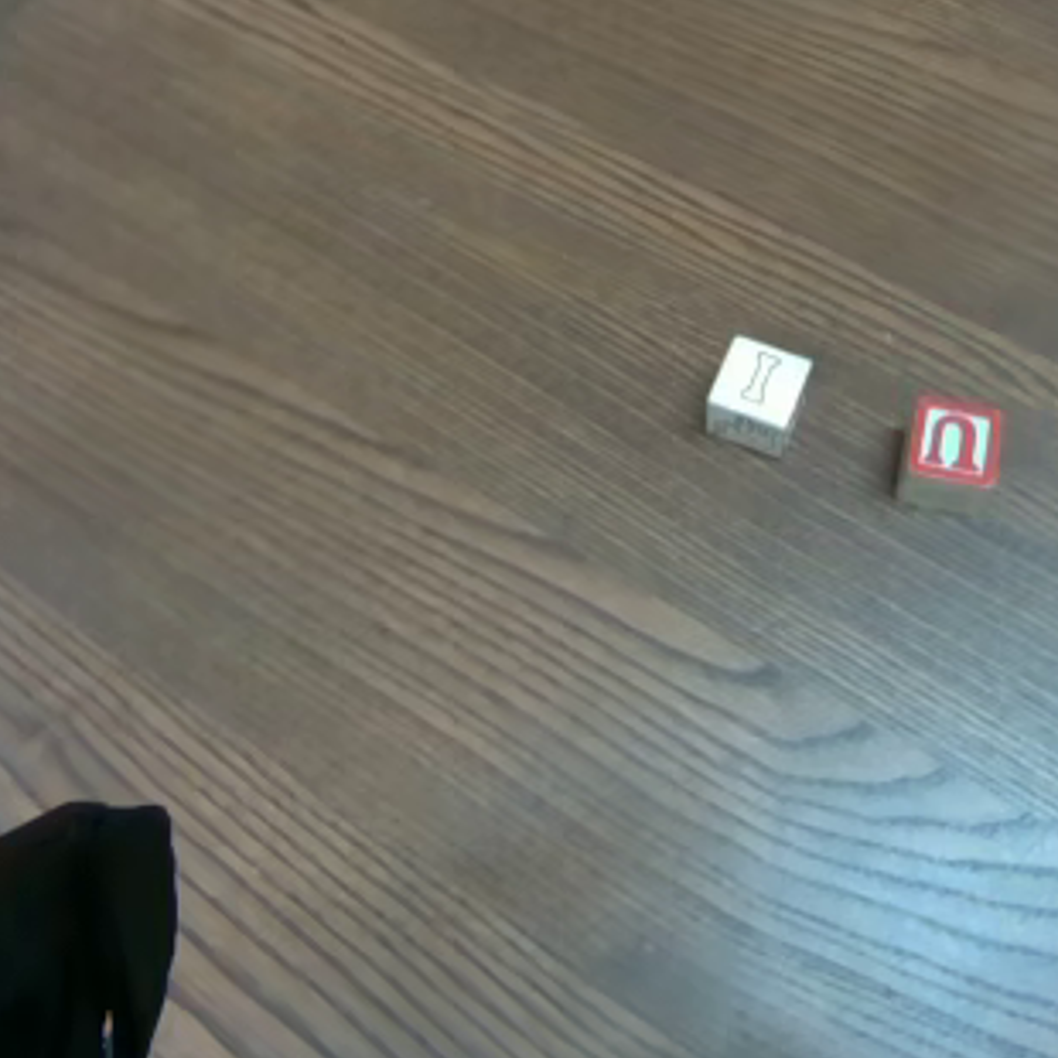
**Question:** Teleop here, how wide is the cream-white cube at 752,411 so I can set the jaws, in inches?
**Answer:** Probably around 1.2 in.

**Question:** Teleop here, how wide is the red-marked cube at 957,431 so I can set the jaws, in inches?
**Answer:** Probably around 1.3 in.

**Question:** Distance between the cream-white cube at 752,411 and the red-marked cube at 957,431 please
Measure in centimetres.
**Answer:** My estimate is 7.2 cm.

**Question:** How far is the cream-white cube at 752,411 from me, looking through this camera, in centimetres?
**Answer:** 39.5 cm.

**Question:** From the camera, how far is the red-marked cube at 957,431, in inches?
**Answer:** I'd estimate 15.3 in.

